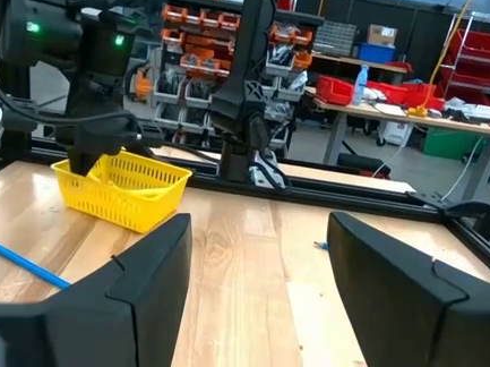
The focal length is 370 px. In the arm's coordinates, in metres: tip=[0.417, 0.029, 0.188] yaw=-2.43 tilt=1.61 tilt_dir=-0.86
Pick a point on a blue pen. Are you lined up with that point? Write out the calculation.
Blue pen: pixel (42, 272)
Where the gripper would land, going straight down: below the image
Gap right in the image ≈ -0.163 m
Gap up in the image ≈ 0.204 m
Image right, in the arm's axes = (cos(yaw), sin(yaw)) = (cos(-2.43), sin(-2.43)) = (-0.757, -0.653)
Image up, in the arm's axes = (-sin(yaw), cos(yaw)) = (0.653, -0.757)
Move = gap right · image right + gap up · image up = -0.163 · (-0.757, -0.653) + 0.204 · (0.653, -0.757) = (0.257, -0.048) m
Target = tip + move = (0.417, 0.029) + (0.257, -0.048) = (0.674, -0.019) m
Length of the move = √(0.257² + (-0.048)²) = 0.261 m
Lined up (within 0.02 m)? 0.261 ≥ 0.02, so no
